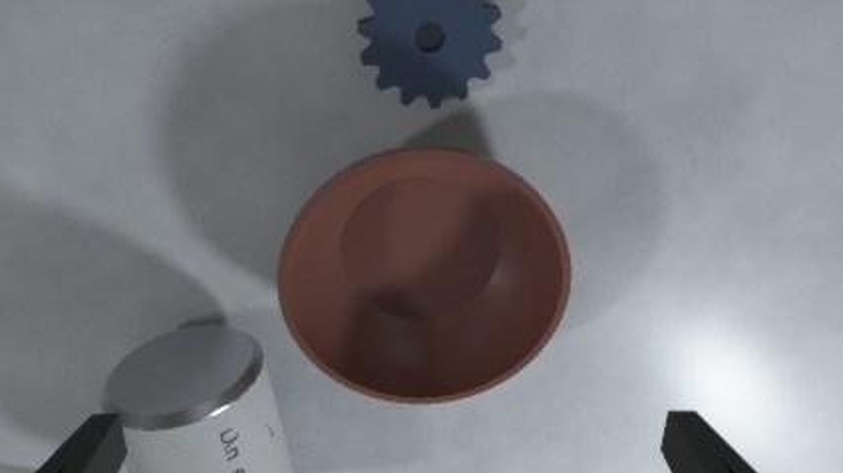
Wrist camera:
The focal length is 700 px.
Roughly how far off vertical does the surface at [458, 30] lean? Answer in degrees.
90
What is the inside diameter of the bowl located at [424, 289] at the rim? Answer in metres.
0.119
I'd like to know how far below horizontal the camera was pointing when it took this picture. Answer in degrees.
63
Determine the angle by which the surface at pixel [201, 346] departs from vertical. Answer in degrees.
0
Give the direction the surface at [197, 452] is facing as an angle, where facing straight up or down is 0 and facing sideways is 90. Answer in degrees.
17
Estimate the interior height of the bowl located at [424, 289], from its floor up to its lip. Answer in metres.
0.035
